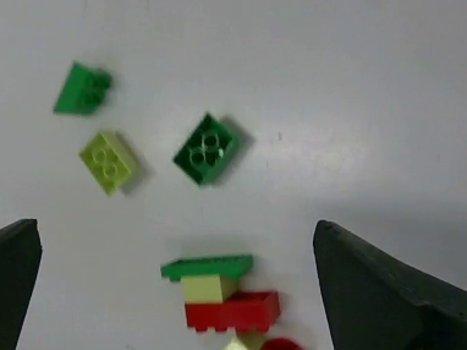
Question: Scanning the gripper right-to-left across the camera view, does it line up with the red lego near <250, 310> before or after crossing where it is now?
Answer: before

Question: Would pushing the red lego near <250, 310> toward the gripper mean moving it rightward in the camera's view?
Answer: no

